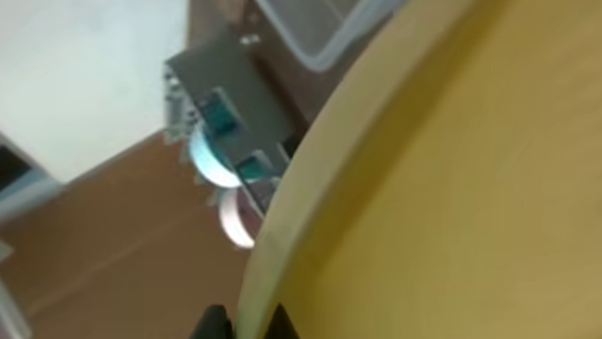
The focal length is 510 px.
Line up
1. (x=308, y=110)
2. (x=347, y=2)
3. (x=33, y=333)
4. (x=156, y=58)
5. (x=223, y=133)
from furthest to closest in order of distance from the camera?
(x=33, y=333) → (x=156, y=58) → (x=223, y=133) → (x=308, y=110) → (x=347, y=2)

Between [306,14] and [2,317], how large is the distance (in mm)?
1147

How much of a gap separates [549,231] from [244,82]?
541 mm

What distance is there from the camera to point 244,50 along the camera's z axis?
64.0cm

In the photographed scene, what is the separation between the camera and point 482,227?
120 mm

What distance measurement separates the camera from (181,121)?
0.943 metres

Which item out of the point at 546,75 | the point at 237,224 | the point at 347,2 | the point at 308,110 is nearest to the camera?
the point at 546,75

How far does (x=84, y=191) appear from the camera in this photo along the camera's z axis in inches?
47.41

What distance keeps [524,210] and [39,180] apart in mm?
1266

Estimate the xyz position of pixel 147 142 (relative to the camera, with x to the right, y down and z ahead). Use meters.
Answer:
(-0.396, -0.068, 1.264)

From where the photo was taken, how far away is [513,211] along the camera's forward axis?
12.2 centimetres

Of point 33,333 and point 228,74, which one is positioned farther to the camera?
point 33,333

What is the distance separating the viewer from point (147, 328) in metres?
1.173

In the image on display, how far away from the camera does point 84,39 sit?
26.34 inches

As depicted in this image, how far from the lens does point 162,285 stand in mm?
1203

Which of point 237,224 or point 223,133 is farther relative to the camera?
point 237,224

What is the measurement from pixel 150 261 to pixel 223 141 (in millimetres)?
691

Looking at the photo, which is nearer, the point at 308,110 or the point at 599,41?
the point at 599,41

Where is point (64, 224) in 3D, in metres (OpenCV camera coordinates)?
(-0.576, 0.134, 1.175)

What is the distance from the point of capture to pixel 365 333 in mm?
120

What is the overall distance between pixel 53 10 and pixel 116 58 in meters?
0.204

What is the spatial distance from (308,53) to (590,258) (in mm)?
174

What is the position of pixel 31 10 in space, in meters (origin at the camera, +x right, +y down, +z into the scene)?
(-0.308, -0.183, 0.542)
